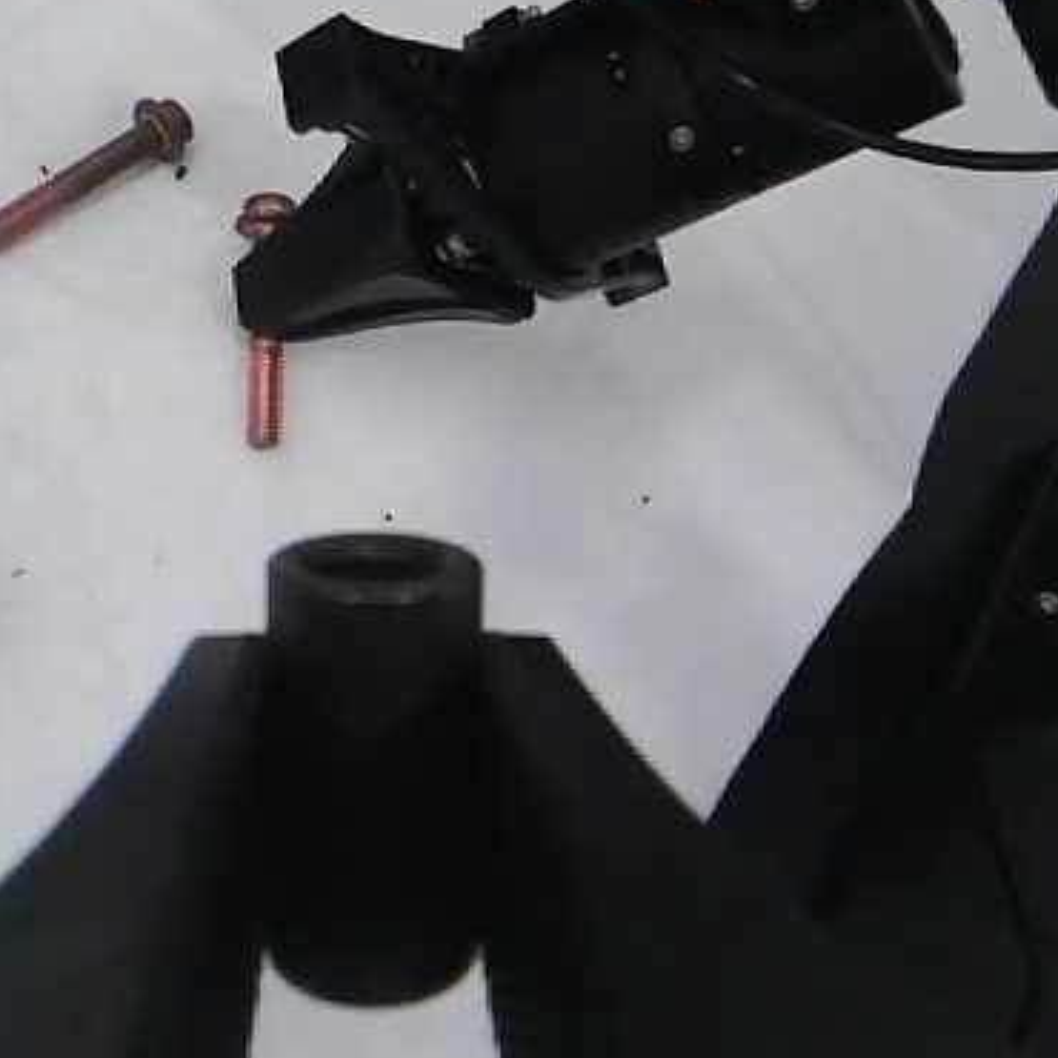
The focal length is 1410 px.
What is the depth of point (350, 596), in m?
0.102
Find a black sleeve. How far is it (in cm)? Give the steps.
Position in the image: (373, 830)
Edge pixels: (371, 533), (371, 1007)
Apparent size = 1007 - 533 = 474 px
Actual size: about 3.6 cm
Depth = focal length * actual size / apparent size = 1410 * 3.6 / 474 = 10.7 cm
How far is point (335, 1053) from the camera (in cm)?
32.5
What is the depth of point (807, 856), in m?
0.399
